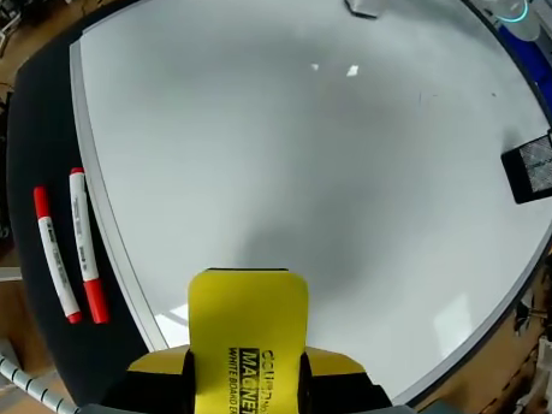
Is the yellow eraser seen at (x=247, y=318) in front of point (x=46, y=181), as seen from the camera? (Y/N)
Y
Would point (x=438, y=122) be more than 0.5 m from the camera in this shot? (Y/N)
N
Is point (x=199, y=108) at less than 0.15 m from the camera? (Y/N)
N
How far off is point (x=357, y=327) from whoever took this picture (m)? Answer in a sentence.
The distance between the lens and point (x=357, y=327) is 0.181 m.
